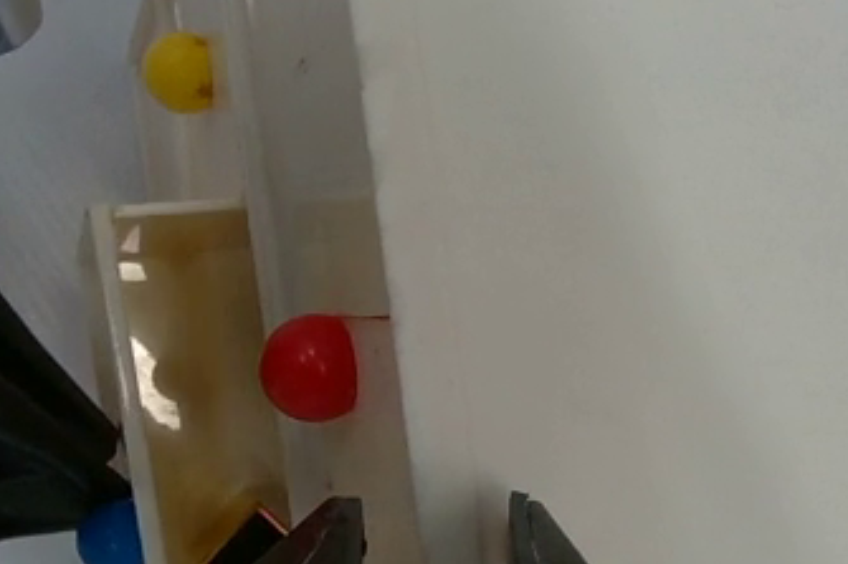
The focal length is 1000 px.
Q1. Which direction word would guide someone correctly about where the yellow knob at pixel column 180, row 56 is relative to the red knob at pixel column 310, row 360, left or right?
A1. left

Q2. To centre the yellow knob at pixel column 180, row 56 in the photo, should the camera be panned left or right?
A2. left

